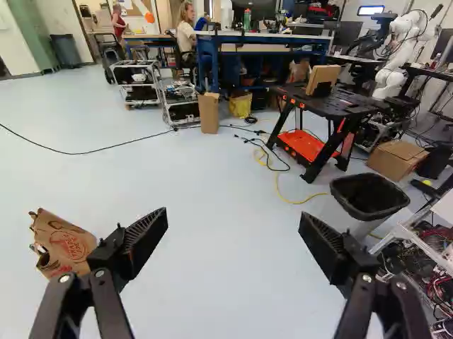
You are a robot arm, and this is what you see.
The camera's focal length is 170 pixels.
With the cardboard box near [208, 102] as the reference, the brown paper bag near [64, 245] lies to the left in the picture.
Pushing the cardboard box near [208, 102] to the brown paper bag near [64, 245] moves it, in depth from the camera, closer
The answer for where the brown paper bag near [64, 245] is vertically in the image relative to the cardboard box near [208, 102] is down.
